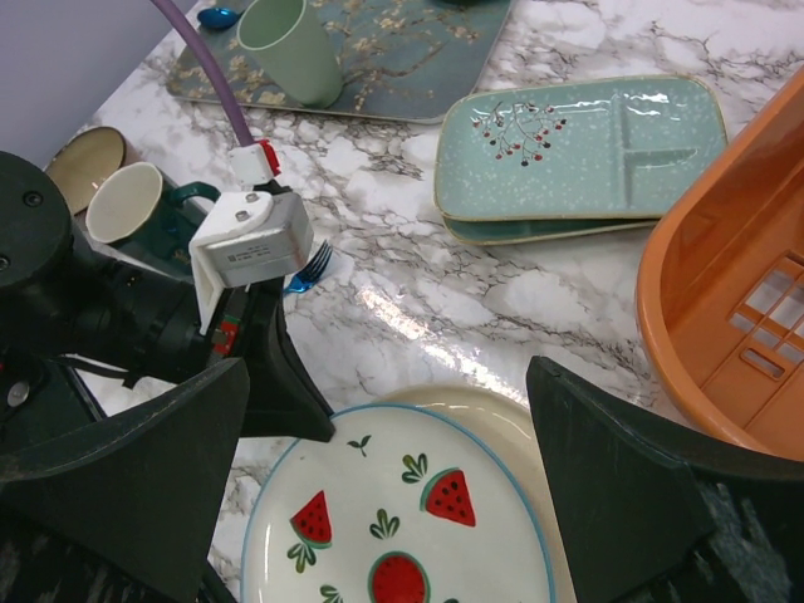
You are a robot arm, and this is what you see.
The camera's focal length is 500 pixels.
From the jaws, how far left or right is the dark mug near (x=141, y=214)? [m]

Best guess: 0.226 m left.

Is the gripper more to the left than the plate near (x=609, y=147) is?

yes

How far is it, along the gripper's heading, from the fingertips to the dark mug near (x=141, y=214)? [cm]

Around 26.1 cm to go.

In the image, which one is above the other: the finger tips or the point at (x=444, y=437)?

In the image, the finger tips are above the point at (x=444, y=437).

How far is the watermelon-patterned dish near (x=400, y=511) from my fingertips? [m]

Something like 0.200 m.

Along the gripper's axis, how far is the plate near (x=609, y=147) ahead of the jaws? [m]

Approximately 0.270 m.

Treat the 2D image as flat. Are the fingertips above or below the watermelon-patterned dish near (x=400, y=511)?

The fingertips appear above the watermelon-patterned dish near (x=400, y=511) in the 2D image.

